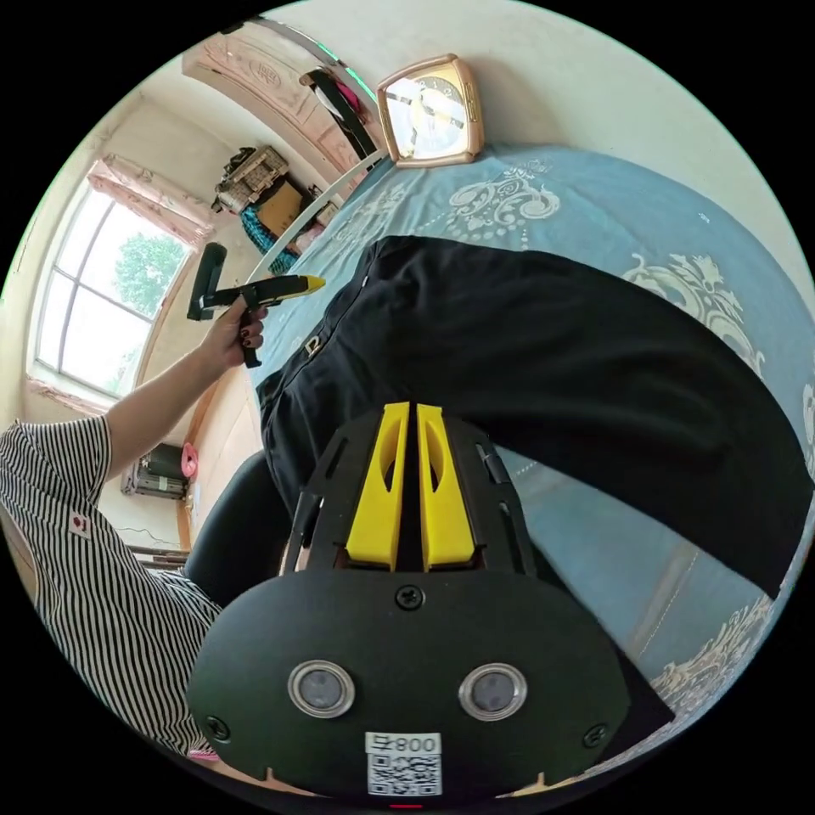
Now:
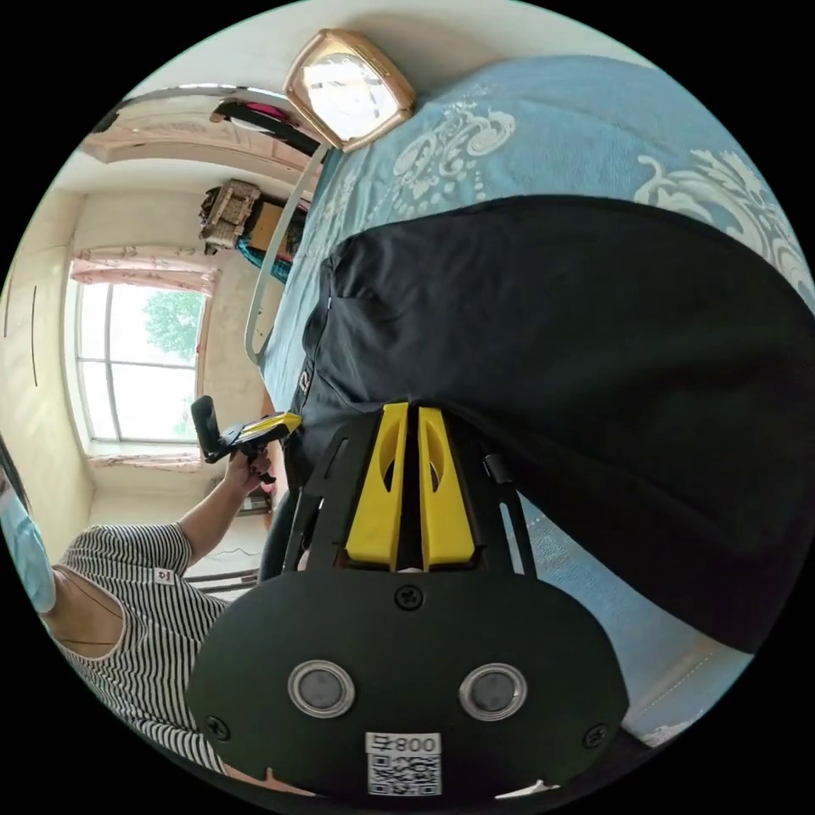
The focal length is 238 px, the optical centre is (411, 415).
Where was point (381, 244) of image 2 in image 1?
[442, 250]
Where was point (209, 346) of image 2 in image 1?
[175, 303]
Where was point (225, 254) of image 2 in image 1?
[226, 217]
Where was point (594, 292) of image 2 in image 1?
[589, 322]
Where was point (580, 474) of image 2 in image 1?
[578, 418]
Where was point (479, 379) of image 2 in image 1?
[511, 356]
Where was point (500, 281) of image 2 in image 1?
[532, 303]
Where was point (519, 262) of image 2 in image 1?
[547, 295]
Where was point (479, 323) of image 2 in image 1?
[514, 323]
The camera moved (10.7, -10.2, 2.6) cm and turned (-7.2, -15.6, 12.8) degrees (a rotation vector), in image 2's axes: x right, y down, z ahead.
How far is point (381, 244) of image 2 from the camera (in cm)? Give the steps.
In image 1: (442, 250)
Lens distortion: too large to triangulate
Depth ≈ 27.4 cm
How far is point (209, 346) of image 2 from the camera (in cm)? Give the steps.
In image 1: (175, 303)
Lens distortion: too large to triangulate
Depth ≈ 234.7 cm
